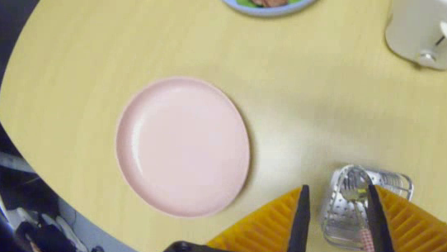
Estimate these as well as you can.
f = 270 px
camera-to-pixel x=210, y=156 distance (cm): 36.0
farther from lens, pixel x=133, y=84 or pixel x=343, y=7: pixel x=133, y=84
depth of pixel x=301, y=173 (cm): 32.8
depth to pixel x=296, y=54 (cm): 35.3
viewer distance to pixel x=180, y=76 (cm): 36.5
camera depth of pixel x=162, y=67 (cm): 40.9
